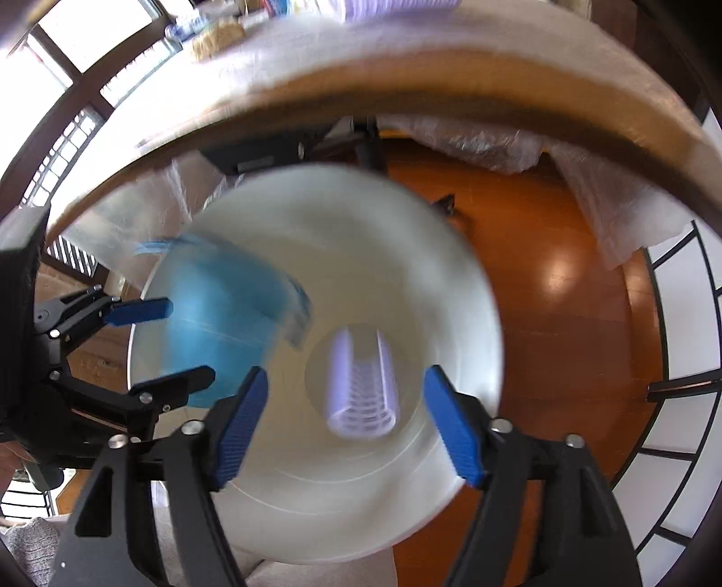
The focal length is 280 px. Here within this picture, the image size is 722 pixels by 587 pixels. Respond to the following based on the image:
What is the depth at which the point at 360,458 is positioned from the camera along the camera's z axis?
0.833 ft

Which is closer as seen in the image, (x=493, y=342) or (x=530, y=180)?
(x=493, y=342)

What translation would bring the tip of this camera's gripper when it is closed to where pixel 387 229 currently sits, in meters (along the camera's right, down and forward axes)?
(0.028, -0.091, 0.066)

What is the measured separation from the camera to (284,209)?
0.219m

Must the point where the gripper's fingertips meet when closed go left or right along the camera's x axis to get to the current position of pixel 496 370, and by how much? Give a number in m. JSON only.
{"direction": "right", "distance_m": 0.070}

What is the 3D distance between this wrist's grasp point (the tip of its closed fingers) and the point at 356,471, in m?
0.158

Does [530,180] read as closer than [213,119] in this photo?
No

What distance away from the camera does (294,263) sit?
0.266 m

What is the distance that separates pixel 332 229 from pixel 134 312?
175 mm

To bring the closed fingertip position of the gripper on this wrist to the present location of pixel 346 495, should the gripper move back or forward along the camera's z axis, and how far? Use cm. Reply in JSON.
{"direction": "forward", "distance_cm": 5.9}

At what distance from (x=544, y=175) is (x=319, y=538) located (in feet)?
4.232

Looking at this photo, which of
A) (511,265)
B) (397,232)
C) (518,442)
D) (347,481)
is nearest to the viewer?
(518,442)

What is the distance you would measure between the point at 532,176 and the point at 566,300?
53.0cm

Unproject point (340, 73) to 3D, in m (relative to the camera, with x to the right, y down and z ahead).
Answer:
(-0.002, -0.075, 0.067)

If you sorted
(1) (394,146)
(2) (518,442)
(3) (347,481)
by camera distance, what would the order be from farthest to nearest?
(1) (394,146)
(3) (347,481)
(2) (518,442)

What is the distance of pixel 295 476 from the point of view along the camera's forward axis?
0.736 ft

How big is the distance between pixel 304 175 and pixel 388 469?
0.243 m

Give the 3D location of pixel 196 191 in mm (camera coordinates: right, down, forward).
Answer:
(-375, -281, 573)

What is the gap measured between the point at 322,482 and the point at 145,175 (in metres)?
0.277

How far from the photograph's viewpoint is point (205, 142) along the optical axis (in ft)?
0.309

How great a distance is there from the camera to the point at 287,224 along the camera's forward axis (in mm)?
234

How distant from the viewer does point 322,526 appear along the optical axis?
146 mm

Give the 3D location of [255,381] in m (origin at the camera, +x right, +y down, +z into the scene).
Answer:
(-0.036, 0.030, 0.100)

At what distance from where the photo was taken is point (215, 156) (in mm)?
182

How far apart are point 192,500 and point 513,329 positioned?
882mm

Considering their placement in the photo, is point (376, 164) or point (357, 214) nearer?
point (357, 214)

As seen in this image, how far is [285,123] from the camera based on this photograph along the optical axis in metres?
0.082
